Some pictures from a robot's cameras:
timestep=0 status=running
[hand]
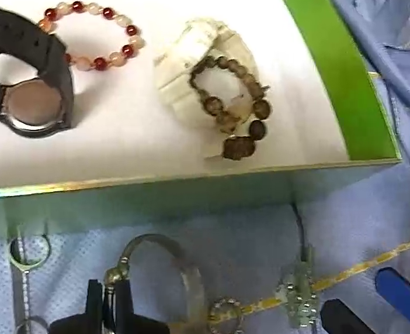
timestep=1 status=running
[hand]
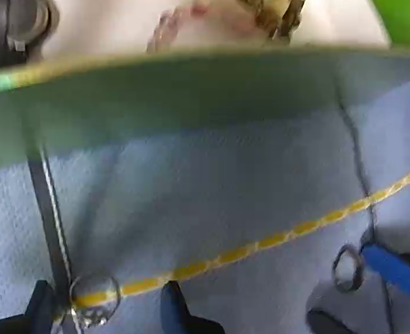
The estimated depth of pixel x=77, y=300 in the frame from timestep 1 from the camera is 11.8 cm.
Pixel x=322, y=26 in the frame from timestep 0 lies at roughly 21.2 cm from the camera.
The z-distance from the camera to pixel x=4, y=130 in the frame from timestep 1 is 8.0 cm.
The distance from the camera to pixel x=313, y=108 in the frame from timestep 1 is 17.5 cm.
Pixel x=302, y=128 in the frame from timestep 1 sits 17.9 cm from the camera.
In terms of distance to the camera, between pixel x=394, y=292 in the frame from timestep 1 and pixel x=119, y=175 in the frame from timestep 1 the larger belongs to pixel x=394, y=292 in the frame from timestep 1.
